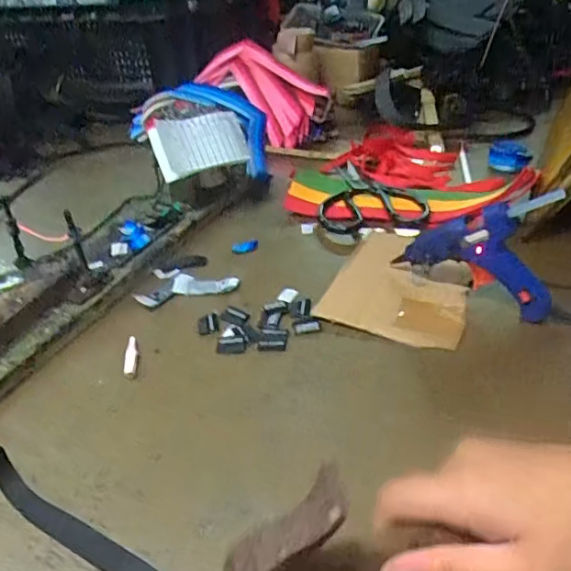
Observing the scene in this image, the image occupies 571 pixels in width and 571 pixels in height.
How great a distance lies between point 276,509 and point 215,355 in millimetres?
157

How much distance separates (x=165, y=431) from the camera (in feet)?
1.327

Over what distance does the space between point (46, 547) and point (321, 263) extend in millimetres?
358

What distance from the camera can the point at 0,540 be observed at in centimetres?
33.9

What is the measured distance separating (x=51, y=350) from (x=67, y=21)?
780mm

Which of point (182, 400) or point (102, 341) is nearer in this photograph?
point (182, 400)

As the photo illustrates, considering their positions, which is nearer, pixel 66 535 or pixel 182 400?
pixel 66 535

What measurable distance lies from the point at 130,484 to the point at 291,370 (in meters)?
0.150

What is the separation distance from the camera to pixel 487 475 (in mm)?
235

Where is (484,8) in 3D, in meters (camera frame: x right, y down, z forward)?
(0.364, -0.507, 1.013)

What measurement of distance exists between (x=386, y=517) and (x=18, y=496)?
0.798 feet

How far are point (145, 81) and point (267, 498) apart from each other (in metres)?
0.926

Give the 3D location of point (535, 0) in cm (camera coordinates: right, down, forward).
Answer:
(43.0, -49.0, 95.1)

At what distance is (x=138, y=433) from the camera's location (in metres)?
0.403

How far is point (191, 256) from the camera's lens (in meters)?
0.600

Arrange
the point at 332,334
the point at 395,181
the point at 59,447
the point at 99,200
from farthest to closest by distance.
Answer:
1. the point at 99,200
2. the point at 395,181
3. the point at 332,334
4. the point at 59,447

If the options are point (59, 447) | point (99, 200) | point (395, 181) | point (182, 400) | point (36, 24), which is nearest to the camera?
point (59, 447)

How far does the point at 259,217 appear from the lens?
2.149 ft

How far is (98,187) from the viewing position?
0.833 metres

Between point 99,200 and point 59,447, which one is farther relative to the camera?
point 99,200

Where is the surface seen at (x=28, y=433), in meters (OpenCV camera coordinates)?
(-0.186, 0.108, 0.402)

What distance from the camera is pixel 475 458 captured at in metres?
0.244

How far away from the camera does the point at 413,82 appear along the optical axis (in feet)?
3.329
